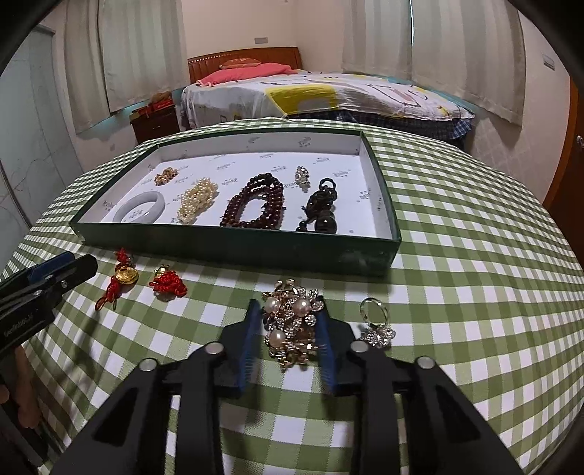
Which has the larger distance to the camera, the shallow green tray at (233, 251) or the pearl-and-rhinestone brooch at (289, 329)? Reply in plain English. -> Given the shallow green tray at (233, 251) and the pearl-and-rhinestone brooch at (289, 329), the farther one from the lens is the shallow green tray.
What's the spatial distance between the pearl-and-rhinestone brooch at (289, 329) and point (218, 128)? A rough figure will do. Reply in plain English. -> The vector from the pearl-and-rhinestone brooch at (289, 329) to point (218, 128) has a length of 18 in.
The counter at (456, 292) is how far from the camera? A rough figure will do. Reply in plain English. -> The counter at (456, 292) lies at roughly 5 in from the camera.
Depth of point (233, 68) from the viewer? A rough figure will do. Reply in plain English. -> From the viewpoint of this photo, point (233, 68) is 63 in away.
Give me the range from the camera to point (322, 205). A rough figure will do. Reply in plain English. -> As far as I can tell, point (322, 205) is 7 in from the camera.
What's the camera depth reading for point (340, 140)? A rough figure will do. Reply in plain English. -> Point (340, 140) is at a depth of 10 in.
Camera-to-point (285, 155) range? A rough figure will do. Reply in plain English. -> In this image, the depth of point (285, 155) is roughly 11 in.
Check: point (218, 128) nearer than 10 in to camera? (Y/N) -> N.
